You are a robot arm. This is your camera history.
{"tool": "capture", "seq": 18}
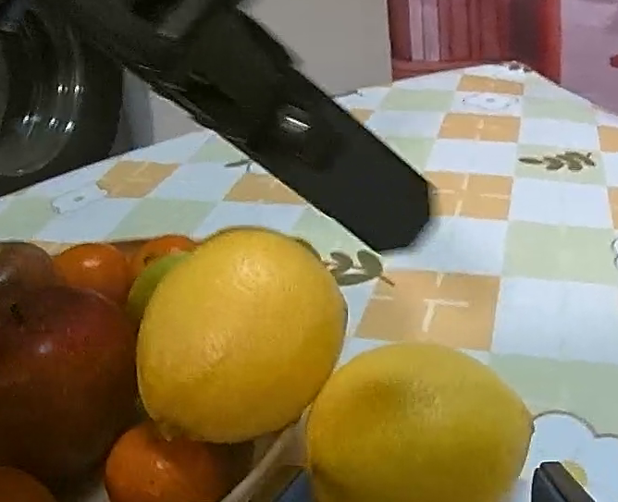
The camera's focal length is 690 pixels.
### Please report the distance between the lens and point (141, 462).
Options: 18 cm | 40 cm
18 cm

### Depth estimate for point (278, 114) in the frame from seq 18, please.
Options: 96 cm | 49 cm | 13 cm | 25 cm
13 cm

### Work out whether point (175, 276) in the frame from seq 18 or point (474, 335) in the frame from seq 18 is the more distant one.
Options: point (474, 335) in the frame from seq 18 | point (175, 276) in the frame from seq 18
point (474, 335) in the frame from seq 18

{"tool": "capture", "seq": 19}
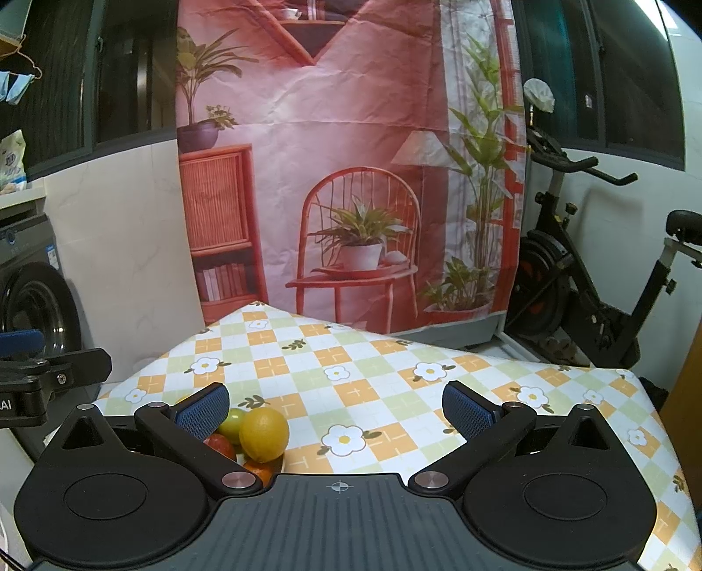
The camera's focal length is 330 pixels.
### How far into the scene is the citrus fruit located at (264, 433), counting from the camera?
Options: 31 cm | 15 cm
31 cm

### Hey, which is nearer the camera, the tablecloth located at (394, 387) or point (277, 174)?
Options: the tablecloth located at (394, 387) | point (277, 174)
the tablecloth located at (394, 387)

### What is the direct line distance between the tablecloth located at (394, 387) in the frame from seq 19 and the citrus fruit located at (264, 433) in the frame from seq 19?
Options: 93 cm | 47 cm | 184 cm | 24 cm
24 cm

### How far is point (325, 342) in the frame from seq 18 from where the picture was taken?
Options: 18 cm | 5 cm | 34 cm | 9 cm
18 cm

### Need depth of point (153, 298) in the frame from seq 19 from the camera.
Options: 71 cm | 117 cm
117 cm

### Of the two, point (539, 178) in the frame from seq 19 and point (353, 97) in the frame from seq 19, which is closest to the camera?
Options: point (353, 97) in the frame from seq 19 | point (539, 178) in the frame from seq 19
point (353, 97) in the frame from seq 19

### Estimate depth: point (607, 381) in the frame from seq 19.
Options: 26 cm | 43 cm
43 cm

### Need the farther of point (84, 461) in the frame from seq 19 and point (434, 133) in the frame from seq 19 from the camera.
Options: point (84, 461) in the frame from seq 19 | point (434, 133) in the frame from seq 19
point (434, 133) in the frame from seq 19

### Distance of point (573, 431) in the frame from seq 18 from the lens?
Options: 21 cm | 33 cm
21 cm

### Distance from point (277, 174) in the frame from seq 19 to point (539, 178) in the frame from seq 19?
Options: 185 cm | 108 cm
108 cm

